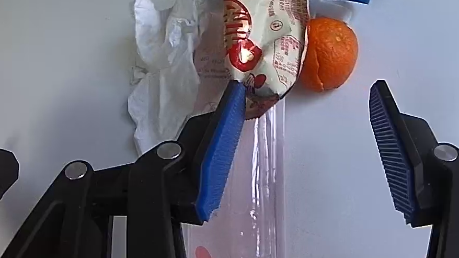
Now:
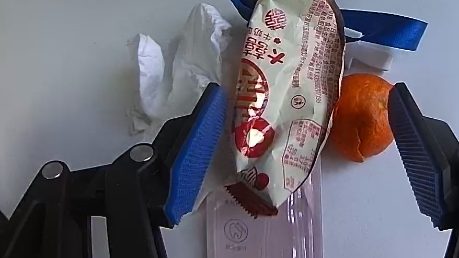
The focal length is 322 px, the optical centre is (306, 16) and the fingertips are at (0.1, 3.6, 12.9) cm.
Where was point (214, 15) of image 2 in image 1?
out of view
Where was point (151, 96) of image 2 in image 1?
[147, 46]
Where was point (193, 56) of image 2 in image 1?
[181, 11]
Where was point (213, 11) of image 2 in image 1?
out of view
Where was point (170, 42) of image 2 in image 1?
[165, 9]
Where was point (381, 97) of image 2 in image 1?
[338, 32]
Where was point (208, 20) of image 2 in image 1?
out of view
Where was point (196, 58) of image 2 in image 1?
[183, 12]
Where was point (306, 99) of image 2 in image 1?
[283, 22]
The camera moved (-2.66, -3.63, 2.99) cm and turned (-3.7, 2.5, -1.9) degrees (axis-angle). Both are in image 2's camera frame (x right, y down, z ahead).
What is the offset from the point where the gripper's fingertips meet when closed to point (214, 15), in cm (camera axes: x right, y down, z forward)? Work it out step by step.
In image 1: out of view, so can't triangulate
Depth: about 14.3 cm
Right of the camera = (x - centre x) * depth / focal length = (214 - 306) * 14.3 / 322 = -4.1 cm
Down from the camera = (y - centre y) * depth / focal length = (15 - 16) * 14.3 / 322 = 0.0 cm
From the fingertips = (right, down, depth) - fingertips = (-4.1, 0.0, 14.3) - (0.1, 3.6, 12.9) = (-4.2, -3.6, 1.4) cm
Between the fingers? no
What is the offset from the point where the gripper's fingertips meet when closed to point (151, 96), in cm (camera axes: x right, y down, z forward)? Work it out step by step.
In image 1: (147, 46)
Lens distortion: too large to triangulate
Depth: about 13.9 cm
Right of the camera: about -7.5 cm
Down from the camera: about 3.8 cm
From the fingertips = (right, down, depth) - fingertips = (-7.5, 3.8, 13.9) - (0.1, 3.6, 12.9) = (-7.6, 0.2, 1.0) cm
Between the fingers? no
